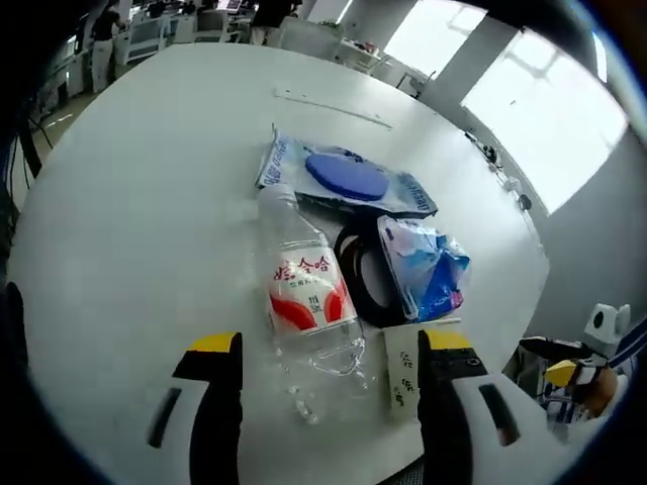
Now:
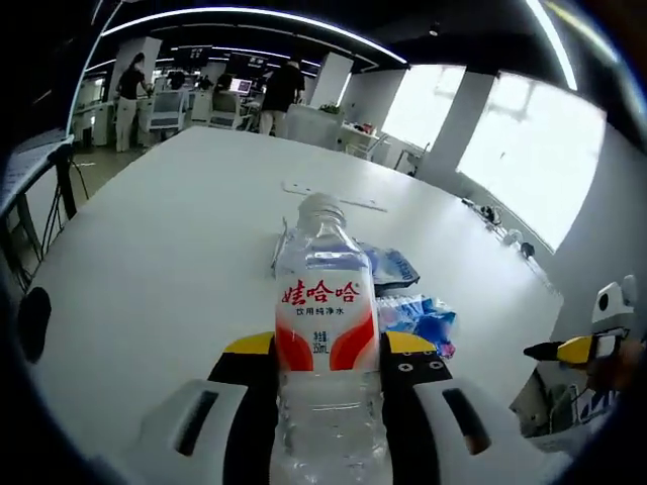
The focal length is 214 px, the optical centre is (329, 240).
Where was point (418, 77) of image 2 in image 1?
[430, 8]
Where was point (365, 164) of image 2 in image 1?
[366, 79]
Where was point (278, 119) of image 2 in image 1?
[270, 34]
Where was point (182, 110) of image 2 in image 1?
[163, 36]
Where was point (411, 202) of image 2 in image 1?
[416, 124]
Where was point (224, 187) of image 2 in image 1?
[203, 97]
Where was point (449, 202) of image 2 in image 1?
[453, 134]
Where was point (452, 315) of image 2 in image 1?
[466, 260]
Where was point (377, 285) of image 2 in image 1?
[387, 213]
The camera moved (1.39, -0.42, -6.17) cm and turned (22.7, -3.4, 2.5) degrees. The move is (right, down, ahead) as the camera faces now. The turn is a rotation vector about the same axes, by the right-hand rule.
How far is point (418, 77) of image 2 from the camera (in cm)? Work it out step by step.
Match in image 1: (430, 8)
Lens distortion: too large to triangulate
Depth by eye ≈ 312.4 cm
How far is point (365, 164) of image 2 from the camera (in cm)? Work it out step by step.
Match in image 1: (366, 79)
Lens distortion: too large to triangulate
Depth by eye ≈ 103.1 cm
